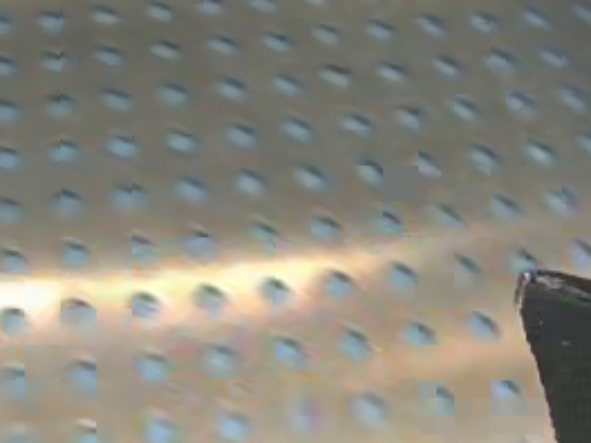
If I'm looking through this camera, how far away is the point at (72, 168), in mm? Approx. 239mm.
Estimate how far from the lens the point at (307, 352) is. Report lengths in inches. Approx. 8.8in.
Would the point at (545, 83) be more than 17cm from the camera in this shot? Yes.
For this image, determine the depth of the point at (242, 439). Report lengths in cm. Approx. 20.8cm.
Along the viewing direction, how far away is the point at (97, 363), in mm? Approx. 212mm.
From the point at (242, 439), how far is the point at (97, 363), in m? Approx. 0.039m.
